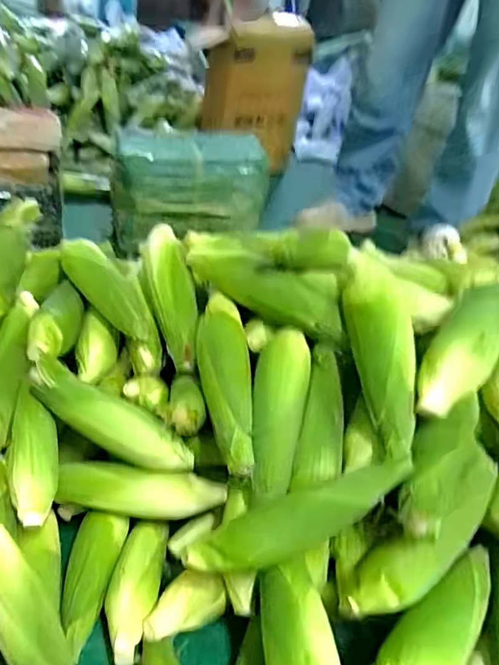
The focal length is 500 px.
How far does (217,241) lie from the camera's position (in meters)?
0.771

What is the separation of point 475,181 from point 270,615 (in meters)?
1.472

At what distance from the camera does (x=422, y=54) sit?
174.7cm

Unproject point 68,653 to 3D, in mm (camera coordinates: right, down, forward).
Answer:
(-179, 327, 429)

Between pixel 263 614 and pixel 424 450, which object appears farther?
pixel 424 450

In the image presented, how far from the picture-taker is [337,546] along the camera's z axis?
59.1 cm

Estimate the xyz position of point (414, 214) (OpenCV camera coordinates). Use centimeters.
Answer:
(45.9, -30.3, 185.0)

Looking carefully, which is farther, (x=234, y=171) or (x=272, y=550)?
(x=234, y=171)

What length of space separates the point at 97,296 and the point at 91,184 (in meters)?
1.278

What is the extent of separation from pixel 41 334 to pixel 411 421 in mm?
433

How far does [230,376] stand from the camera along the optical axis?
59.7 cm

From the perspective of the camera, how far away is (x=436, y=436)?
1.926 ft

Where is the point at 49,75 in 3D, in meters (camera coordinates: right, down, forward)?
(-0.798, -0.945, 2.165)

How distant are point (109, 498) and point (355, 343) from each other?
34.1cm

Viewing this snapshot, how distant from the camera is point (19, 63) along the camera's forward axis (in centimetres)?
221.2

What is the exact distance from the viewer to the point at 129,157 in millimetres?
1475

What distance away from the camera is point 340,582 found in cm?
56.8

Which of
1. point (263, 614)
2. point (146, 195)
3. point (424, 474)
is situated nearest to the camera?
point (263, 614)

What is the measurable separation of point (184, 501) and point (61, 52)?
2.176 metres

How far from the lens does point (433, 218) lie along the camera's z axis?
180.9 centimetres

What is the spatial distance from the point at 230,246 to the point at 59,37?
196.5 cm

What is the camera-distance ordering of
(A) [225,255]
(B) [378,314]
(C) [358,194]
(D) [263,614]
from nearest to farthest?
(D) [263,614] < (B) [378,314] < (A) [225,255] < (C) [358,194]
